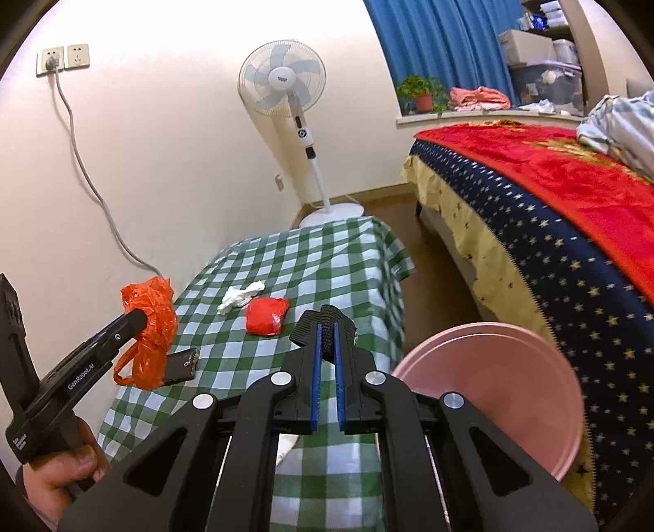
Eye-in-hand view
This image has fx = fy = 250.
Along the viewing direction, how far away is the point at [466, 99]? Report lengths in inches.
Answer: Roughly 48.4 in from the viewpoint.
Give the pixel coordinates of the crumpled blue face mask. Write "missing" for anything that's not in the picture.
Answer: missing
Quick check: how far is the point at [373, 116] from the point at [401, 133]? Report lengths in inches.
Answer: Looks like 8.0 in.
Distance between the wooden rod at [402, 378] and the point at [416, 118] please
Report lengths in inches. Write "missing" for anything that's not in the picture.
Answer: missing
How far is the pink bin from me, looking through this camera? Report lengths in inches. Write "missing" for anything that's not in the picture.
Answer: 11.4 in from the camera.
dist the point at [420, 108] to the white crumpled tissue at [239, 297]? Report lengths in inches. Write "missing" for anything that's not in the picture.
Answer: Best guess: 68.0 in.
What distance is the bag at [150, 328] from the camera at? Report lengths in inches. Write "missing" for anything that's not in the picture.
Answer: 6.9 in, roughly.
